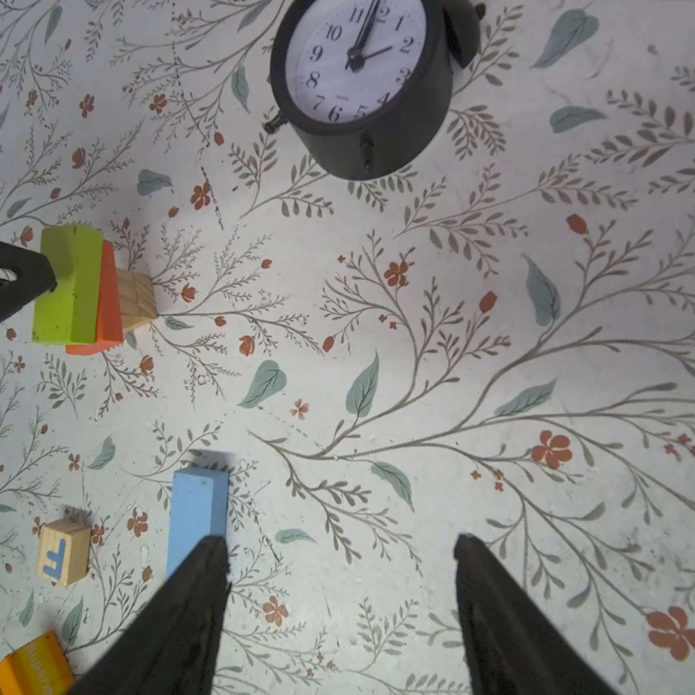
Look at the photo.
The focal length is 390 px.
To bring the blue block at x=200, y=488 toward the green block at x=65, y=317, should the gripper drag it leftward in the image?

yes

Would it be wrong to say the gripper is to the right of the green block at x=65, y=317 in the wrist camera image?

no

With the picture turned half a revolution, where would the orange-red block at x=108, y=336 lie relative to the gripper, right or left?

right

